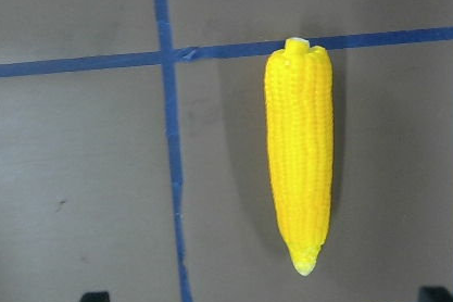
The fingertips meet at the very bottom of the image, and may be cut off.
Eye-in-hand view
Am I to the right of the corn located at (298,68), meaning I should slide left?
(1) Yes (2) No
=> (2) No
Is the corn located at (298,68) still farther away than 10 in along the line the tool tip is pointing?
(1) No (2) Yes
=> (1) No
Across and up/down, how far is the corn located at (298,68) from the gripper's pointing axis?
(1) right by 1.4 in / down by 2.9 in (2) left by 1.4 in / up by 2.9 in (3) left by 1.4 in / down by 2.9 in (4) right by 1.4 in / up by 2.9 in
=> (4) right by 1.4 in / up by 2.9 in
